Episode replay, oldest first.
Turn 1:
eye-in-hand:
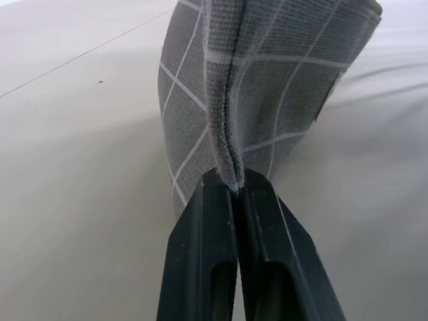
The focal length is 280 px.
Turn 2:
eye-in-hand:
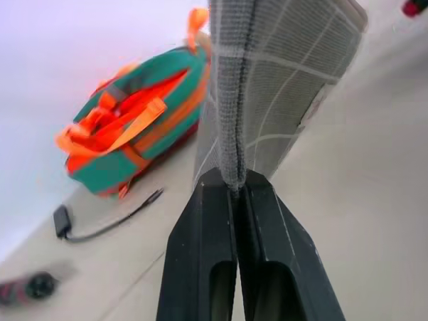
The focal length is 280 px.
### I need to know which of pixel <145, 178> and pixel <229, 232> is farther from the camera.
pixel <145, 178>

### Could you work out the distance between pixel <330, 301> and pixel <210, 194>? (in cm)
approximately 3.4 centimeters

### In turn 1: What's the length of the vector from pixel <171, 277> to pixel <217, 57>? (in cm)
approximately 4.9 centimeters

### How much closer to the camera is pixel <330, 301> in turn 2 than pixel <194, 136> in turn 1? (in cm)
5.7 centimeters

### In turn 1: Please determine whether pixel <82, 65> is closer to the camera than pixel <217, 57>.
no

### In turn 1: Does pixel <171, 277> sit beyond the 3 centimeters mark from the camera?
yes

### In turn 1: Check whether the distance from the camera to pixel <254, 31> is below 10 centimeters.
yes

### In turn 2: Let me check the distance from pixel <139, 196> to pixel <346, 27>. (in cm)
approximately 36.8 centimeters

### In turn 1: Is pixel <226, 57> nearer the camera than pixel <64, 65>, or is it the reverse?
pixel <226, 57>

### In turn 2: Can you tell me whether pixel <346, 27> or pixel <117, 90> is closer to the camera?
pixel <346, 27>

